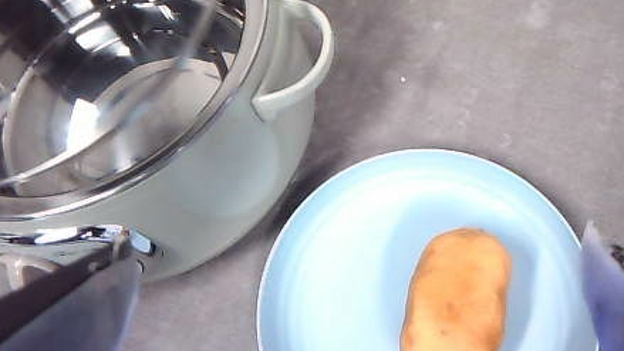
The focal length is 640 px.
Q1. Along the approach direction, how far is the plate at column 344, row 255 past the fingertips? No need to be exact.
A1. 24 centimeters from the fingertips.

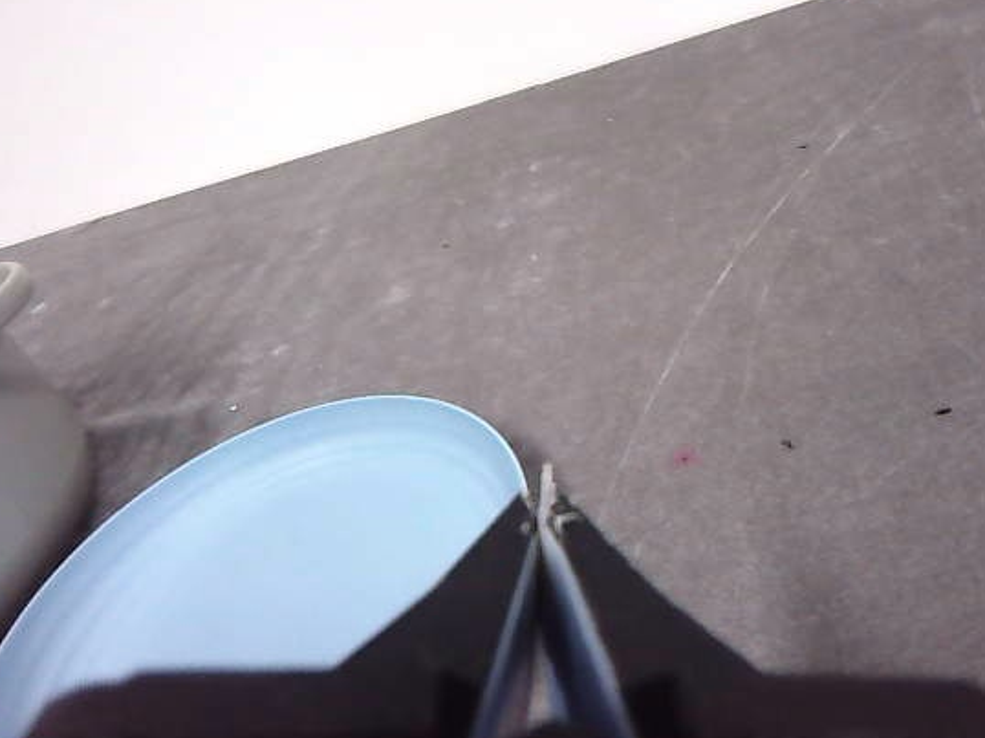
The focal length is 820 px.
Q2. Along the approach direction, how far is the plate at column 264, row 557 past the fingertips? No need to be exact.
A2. 15 centimeters from the fingertips.

